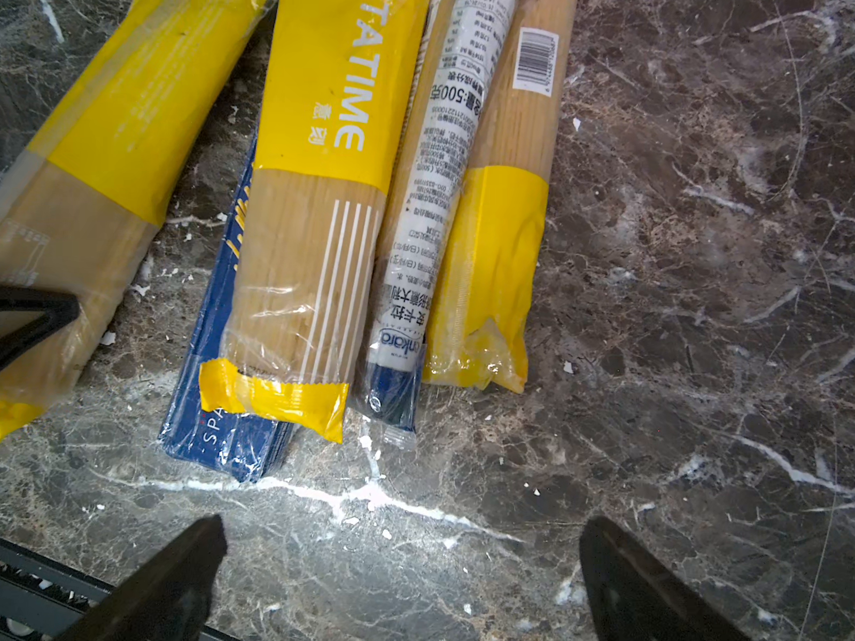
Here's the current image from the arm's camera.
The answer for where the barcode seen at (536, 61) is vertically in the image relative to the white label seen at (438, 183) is up.
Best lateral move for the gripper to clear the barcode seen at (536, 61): left.
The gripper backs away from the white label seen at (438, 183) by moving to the left.
